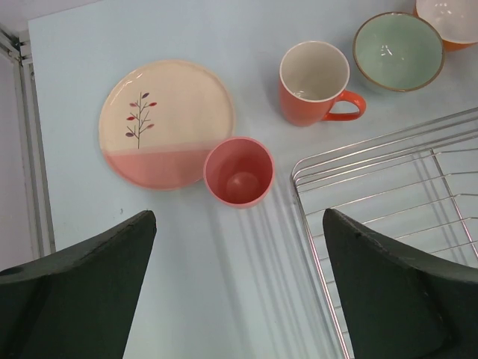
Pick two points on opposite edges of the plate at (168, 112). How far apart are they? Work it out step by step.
Physical span ≈ 20.8 cm
Opposite edges: (126, 178), (203, 67)
Span in the image = √((203 - 126)² + (178 - 67)²) = 135 px
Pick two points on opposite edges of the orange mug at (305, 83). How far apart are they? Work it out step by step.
Physical span ≈ 8.1 cm
Opposite edges: (279, 87), (348, 78)
Span in the image = √((348 - 279)² + (87 - 78)²) = 70 px
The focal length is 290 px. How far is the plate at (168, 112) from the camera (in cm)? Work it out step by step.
Depth = focal length · physical span / span in the image = 290 · 20.8 / 135 = 44.7 cm
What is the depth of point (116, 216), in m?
0.423
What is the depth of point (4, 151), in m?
0.465
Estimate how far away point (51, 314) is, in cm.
6.9
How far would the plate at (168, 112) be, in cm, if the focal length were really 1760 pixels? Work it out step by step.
Depth = focal length · physical span / span in the image = 1760 · 20.8 / 135 = 271.2 cm
